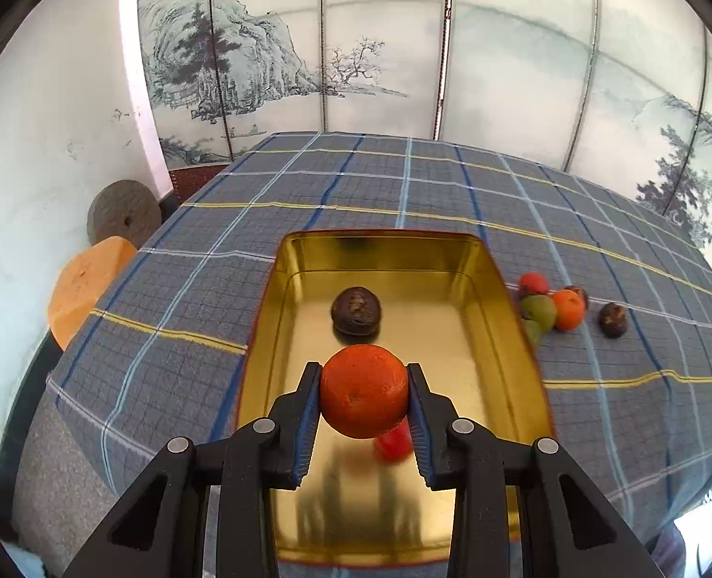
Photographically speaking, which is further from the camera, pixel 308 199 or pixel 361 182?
pixel 361 182

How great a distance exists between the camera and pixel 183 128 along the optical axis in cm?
114.2

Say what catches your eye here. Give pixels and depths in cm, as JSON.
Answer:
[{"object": "orange", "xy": [364, 389], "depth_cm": 9.9}, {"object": "gold tin", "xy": [516, 334], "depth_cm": 18.0}]

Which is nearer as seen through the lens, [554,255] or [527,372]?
[527,372]

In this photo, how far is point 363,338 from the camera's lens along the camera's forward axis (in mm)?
228

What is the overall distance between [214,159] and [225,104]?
320 mm

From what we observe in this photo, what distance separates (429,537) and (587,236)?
452mm

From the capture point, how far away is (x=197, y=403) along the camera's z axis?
0.184 meters

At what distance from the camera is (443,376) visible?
203 millimetres

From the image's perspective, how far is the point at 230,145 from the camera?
3.958 feet

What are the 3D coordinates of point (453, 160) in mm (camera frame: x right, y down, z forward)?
(186, -249, 499)

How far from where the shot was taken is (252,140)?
3.868ft

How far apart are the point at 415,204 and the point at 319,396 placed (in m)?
0.320

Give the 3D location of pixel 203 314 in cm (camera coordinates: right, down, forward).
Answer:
(-14.2, 2.3, 24.3)

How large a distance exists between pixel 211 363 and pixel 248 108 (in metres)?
1.271

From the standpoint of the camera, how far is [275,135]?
0.615 m

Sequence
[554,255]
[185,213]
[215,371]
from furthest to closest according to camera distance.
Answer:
[185,213] > [554,255] > [215,371]

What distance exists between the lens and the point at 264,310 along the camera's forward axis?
19.1 cm
